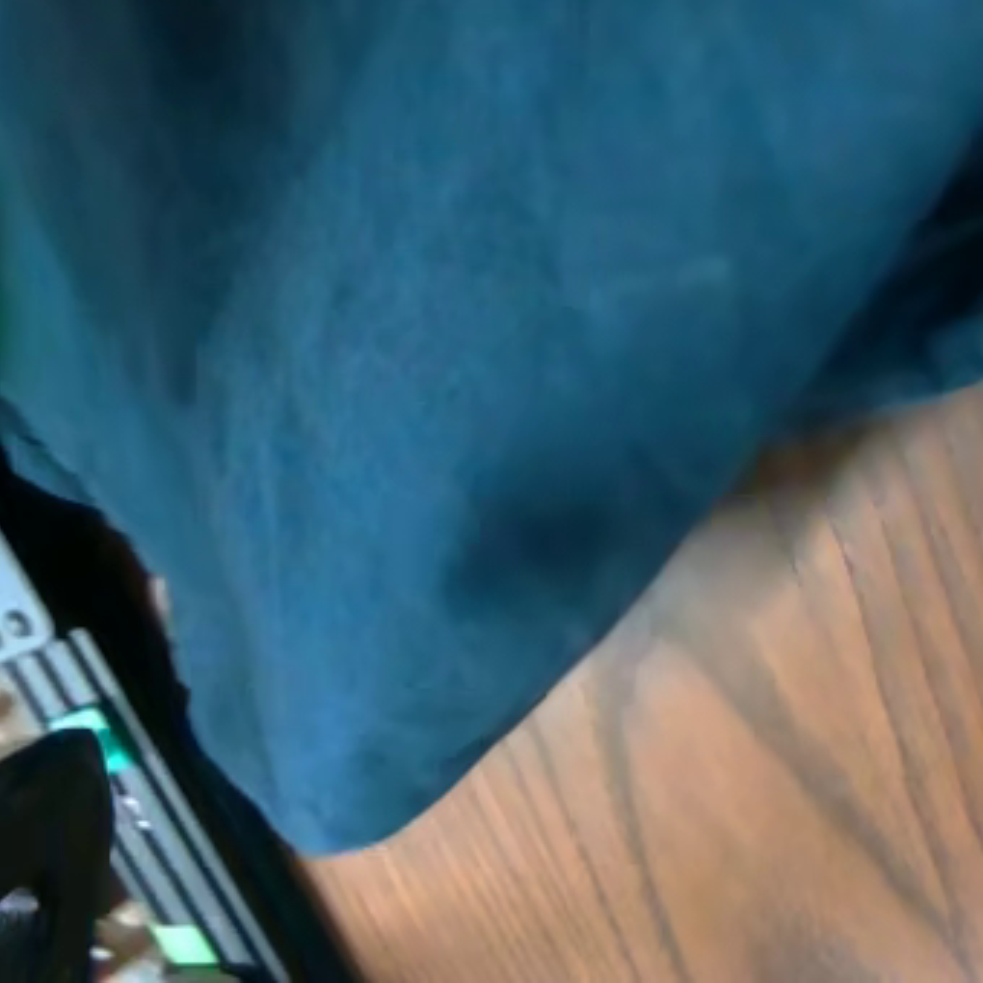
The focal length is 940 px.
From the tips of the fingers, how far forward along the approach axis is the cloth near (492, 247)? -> 4 cm
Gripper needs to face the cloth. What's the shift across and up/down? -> 1 cm to the left; 5 cm up
